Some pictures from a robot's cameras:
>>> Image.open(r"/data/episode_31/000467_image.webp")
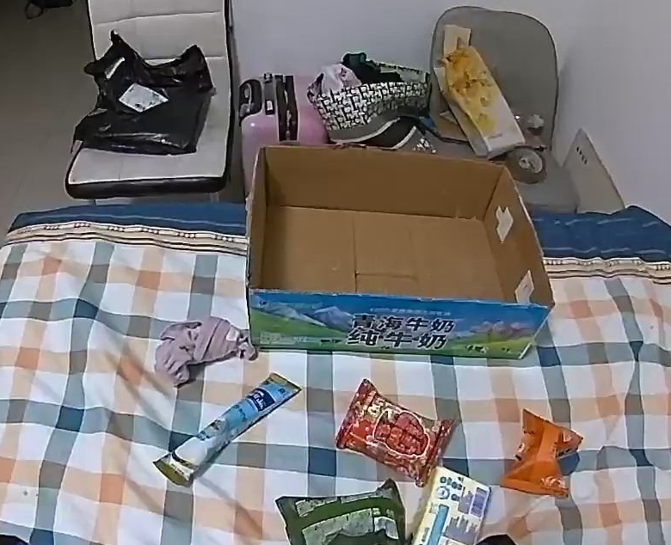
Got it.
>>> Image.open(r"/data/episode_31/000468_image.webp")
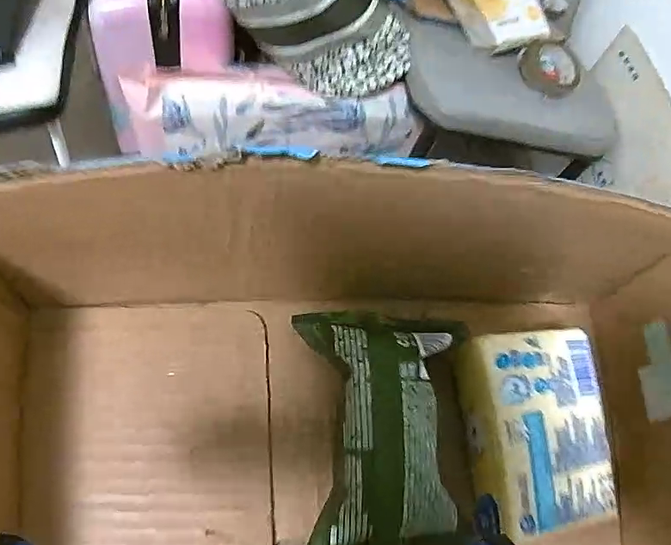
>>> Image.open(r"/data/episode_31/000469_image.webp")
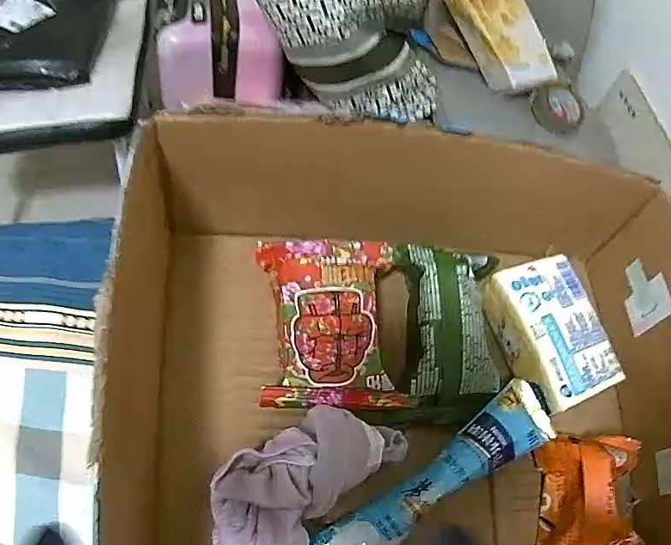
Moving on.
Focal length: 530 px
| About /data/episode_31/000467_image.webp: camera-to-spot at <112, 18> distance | 1343 millimetres |
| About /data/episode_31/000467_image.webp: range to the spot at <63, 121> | 2322 millimetres |
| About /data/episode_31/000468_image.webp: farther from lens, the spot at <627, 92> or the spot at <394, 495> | the spot at <627, 92> |
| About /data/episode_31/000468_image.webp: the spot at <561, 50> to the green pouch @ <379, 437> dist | 890 millimetres |
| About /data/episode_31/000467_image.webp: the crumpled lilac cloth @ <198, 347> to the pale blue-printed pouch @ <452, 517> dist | 333 millimetres |
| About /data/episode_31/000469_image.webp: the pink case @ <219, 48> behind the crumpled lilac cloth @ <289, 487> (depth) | 654 millimetres |
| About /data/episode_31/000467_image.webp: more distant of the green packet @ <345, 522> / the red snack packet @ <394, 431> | the red snack packet |
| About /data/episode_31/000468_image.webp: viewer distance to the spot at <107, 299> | 232 millimetres |
